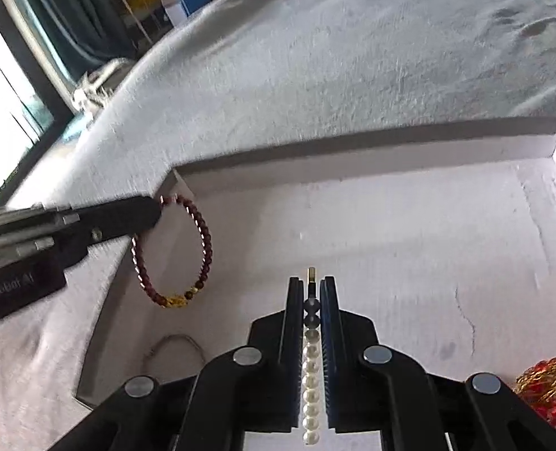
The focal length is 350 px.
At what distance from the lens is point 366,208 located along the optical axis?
215 mm

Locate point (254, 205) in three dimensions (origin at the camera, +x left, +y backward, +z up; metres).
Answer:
(0.017, -0.252, 0.015)

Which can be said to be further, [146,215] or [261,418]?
[146,215]

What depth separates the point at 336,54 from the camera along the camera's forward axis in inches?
14.62

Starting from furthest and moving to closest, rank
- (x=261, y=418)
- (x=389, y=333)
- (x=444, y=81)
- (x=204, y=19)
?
(x=204, y=19), (x=444, y=81), (x=389, y=333), (x=261, y=418)

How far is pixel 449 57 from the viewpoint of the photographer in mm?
297

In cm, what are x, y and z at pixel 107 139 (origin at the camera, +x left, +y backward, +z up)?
(23.5, -42.2, 11.3)

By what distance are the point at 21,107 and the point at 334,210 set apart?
82.18 inches

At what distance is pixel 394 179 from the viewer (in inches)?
8.66

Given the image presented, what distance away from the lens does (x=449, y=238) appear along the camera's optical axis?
0.591ft

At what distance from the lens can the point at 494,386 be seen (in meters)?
0.060

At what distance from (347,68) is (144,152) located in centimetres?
24.6

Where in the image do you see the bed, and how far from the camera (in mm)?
[369,63], 336 mm

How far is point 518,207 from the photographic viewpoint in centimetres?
17.2

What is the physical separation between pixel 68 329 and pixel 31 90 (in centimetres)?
197.8

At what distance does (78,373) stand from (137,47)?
6.901ft

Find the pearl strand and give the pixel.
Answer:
(311, 388)

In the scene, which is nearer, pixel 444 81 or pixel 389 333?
pixel 389 333

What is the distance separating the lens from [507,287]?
14.9cm
